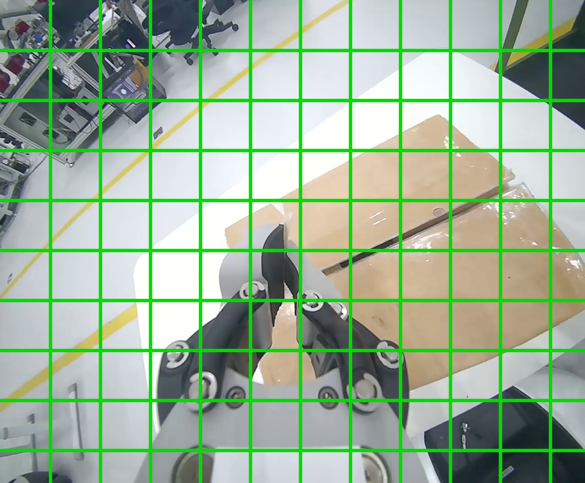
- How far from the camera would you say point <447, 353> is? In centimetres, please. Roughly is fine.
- Approximately 19 cm.
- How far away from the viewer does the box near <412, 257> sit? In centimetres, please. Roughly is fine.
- Approximately 22 cm.
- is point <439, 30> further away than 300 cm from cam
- No.
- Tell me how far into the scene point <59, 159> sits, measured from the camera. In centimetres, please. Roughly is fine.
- Approximately 253 cm.
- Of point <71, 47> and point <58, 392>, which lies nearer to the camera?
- Point <58, 392>.
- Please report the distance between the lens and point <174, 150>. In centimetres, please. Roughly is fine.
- Approximately 184 cm.
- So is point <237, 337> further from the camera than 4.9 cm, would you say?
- Yes.
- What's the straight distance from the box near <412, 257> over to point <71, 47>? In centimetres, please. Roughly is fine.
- Approximately 352 cm.
